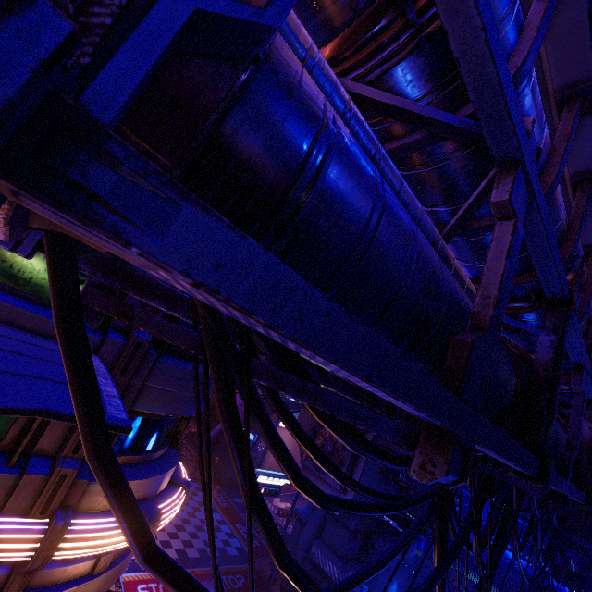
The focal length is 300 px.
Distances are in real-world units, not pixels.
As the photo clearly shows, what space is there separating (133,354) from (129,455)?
10.3ft

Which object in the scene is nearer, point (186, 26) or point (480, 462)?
point (186, 26)

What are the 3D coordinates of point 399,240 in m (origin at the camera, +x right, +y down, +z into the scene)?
(0.62, -0.33, 1.78)

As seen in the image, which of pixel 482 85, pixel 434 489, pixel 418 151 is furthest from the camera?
pixel 434 489

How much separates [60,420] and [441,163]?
4.91 meters

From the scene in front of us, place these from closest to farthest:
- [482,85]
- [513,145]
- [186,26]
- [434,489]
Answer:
[186,26] → [482,85] → [513,145] → [434,489]

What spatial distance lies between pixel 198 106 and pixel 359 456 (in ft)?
76.9

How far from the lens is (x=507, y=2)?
8.18ft

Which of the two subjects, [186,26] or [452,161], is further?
[452,161]

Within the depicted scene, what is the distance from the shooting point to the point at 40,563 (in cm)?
588

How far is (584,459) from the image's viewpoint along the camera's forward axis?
6.33 meters

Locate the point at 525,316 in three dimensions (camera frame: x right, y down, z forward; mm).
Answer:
(4408, 399, 5676)

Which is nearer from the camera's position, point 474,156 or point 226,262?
point 226,262

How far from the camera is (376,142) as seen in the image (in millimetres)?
2771

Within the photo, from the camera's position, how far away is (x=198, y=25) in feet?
2.54

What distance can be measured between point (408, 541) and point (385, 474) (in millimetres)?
20691

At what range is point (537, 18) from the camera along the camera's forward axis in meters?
2.65

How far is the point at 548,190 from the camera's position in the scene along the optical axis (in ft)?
11.2

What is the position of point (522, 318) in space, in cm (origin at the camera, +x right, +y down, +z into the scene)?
(441, 44, 577)

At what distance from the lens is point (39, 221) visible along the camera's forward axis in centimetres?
115

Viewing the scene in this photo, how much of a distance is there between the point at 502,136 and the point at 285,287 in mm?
2420

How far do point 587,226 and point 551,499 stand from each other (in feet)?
15.5

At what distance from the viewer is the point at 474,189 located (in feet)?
11.6
